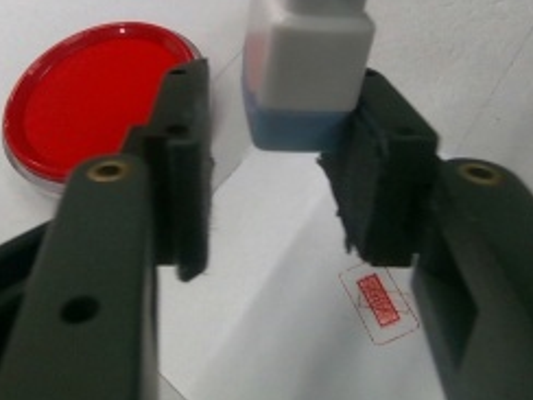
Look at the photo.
The estimated depth of the stamp at pixel x=385, y=311 from the camera is thirteen centimetres.
Physically, the stamp at pixel x=385, y=311 is about two centimetres in length.
